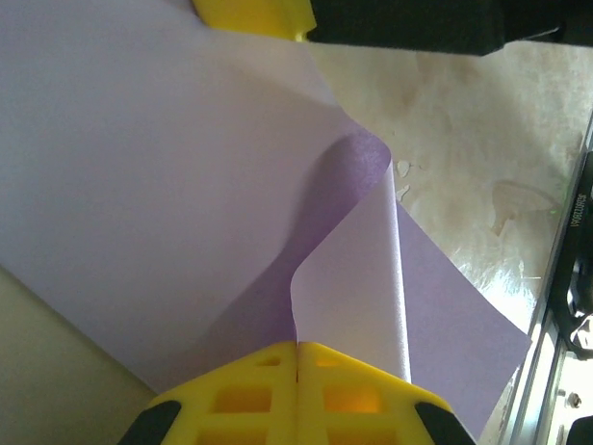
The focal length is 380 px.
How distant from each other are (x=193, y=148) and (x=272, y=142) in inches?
1.00

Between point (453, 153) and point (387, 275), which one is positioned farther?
point (453, 153)

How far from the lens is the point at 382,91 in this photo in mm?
147

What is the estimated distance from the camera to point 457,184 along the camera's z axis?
18.2cm

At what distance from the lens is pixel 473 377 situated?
0.539 feet

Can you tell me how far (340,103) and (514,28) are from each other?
0.062m

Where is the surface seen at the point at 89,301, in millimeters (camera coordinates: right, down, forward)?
(-42, 16, 75)

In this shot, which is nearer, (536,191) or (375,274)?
(375,274)

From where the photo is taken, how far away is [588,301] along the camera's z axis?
27.8 centimetres

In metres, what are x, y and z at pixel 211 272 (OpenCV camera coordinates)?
(-0.021, 0.012, 0.094)

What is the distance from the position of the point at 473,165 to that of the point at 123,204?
0.173 m

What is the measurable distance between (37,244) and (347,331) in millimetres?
78

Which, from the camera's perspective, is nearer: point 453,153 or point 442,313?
point 442,313

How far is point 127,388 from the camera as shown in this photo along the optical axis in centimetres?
7.9

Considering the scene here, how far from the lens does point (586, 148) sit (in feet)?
1.180

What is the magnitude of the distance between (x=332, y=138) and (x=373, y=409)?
8.4cm

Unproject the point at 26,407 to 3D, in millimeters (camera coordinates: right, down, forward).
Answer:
(-49, 34, 67)

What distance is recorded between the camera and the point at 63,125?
0.075 metres

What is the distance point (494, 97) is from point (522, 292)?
0.382ft

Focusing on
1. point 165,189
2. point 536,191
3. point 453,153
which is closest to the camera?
point 165,189

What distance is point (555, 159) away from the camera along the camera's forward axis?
29.1 cm

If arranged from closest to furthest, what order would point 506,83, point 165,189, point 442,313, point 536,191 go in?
point 165,189 → point 442,313 → point 506,83 → point 536,191

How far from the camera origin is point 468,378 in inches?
6.35
